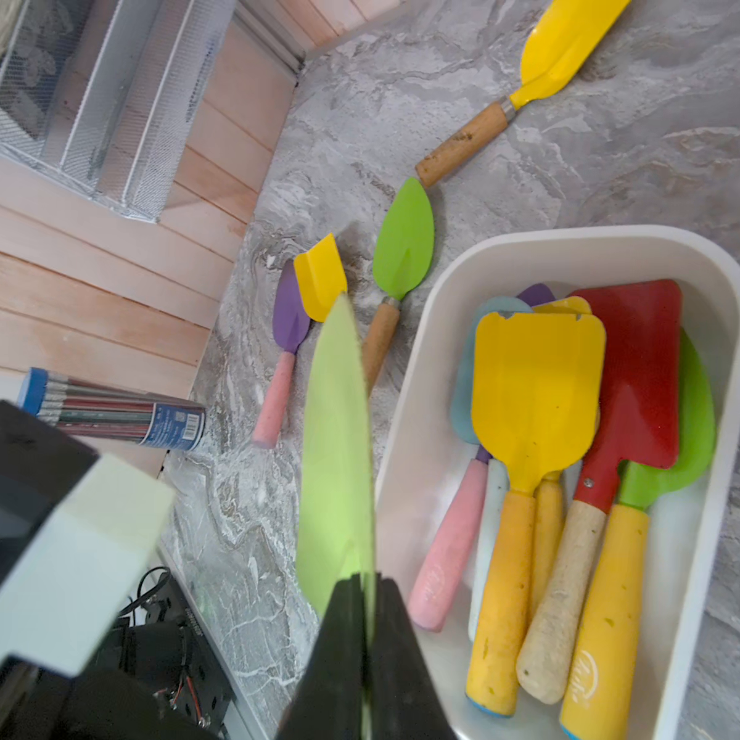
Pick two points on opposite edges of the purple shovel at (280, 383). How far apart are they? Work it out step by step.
True span ≈ 18.2 cm
Edges: (270, 448), (297, 281)
Span in pixels = √((297 - 270)² + (448 - 281)²) = 169 px
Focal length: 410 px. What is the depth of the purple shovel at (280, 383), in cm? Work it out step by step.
Distance from the camera = focal length · true span / span in pixels = 410 · 18.2 / 169 = 44.2 cm
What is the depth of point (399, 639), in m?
0.072
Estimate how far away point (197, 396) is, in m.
0.623
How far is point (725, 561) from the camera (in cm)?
19.8
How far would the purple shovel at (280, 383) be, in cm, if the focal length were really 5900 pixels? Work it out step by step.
Distance from the camera = focal length · true span / span in pixels = 5900 · 18.2 / 169 = 635.4 cm
